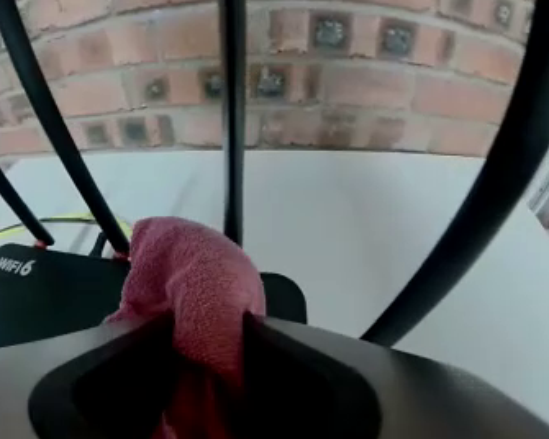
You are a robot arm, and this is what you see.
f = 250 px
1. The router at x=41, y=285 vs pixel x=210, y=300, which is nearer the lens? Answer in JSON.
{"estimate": "pixel x=210, y=300"}
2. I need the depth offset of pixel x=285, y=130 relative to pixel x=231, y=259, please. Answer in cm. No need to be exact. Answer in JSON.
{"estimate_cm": 22}
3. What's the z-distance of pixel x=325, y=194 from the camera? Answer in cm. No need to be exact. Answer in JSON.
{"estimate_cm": 29}
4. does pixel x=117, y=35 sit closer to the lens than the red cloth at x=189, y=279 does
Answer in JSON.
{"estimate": false}
